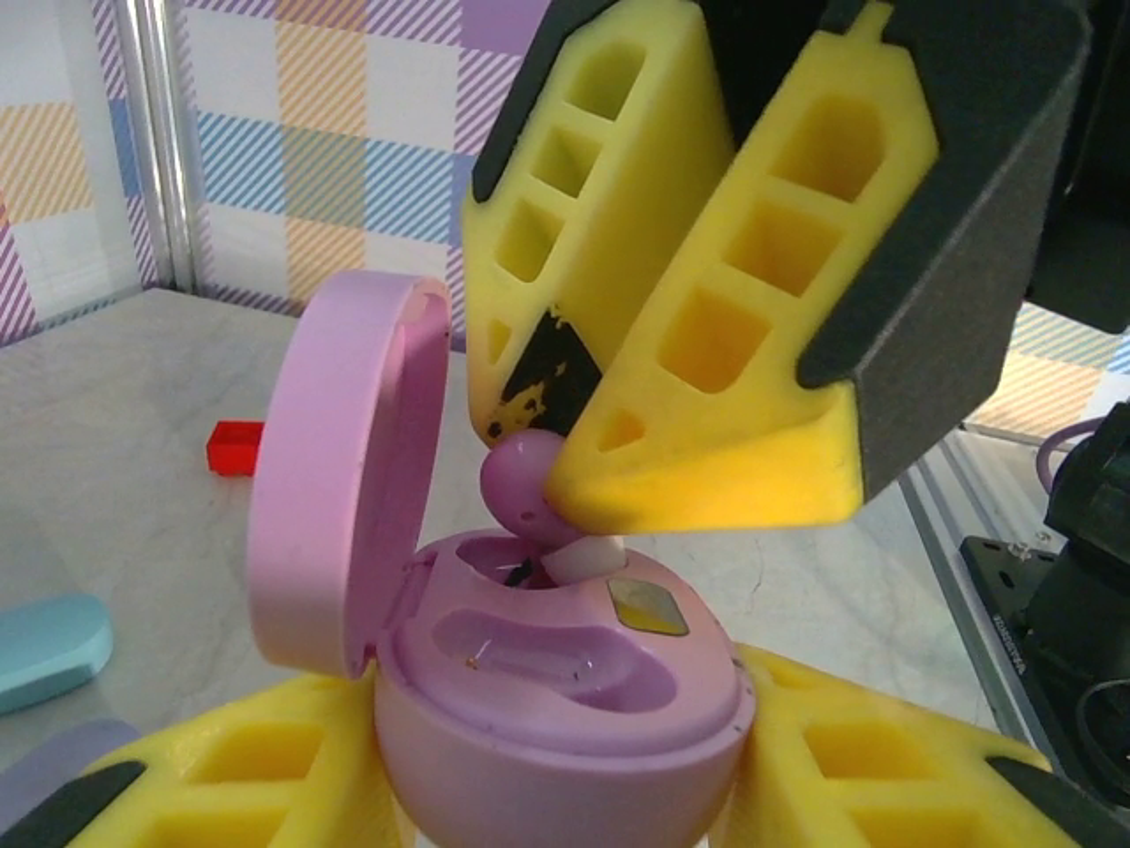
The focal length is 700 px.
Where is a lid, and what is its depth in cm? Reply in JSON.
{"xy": [350, 433], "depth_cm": 5.4}
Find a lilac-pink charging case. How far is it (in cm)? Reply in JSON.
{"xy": [578, 714], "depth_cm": 5.9}
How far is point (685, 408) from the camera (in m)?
0.074
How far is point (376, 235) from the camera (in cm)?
69.9
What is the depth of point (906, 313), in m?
0.061
